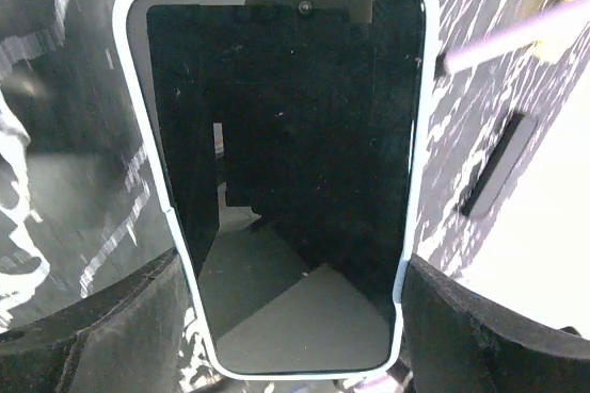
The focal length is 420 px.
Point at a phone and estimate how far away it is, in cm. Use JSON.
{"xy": [278, 71], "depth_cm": 10.4}
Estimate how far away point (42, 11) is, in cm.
13.5
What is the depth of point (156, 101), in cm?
10.6
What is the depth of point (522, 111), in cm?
52.0
